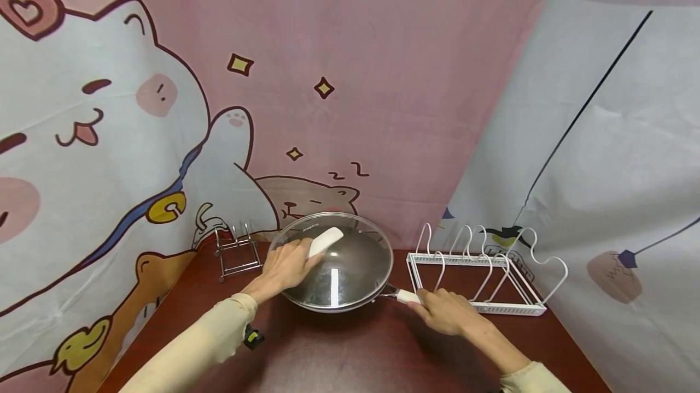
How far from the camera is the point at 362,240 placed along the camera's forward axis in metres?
0.765

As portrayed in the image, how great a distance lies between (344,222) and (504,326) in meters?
0.502

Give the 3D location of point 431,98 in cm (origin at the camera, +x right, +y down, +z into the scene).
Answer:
(18.0, -22.5, 52.3)

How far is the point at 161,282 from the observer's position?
2.157 ft

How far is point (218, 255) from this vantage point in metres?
0.766

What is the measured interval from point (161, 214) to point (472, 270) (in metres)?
0.889

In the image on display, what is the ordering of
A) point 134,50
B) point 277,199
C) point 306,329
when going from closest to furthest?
1. point 134,50
2. point 306,329
3. point 277,199

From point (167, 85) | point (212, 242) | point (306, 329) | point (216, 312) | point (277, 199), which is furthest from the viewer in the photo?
point (212, 242)

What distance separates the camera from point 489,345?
419mm

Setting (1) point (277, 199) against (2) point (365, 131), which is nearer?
(2) point (365, 131)

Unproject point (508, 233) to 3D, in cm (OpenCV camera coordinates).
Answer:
(50.2, 11.8, 77.9)

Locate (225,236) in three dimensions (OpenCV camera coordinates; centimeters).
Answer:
(-39.2, 14.2, 85.9)

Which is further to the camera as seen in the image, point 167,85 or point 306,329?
point 306,329

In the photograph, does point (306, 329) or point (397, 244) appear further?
point (397, 244)

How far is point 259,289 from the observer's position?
456 millimetres

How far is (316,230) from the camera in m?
0.767

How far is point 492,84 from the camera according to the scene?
49.5cm

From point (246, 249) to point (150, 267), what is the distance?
23.2 cm

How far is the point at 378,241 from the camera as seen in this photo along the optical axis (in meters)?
0.778

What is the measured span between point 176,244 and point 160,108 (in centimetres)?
37.8

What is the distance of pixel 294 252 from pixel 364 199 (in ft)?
0.927

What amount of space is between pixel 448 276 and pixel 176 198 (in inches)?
32.51

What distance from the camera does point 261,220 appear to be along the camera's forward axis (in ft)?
2.611
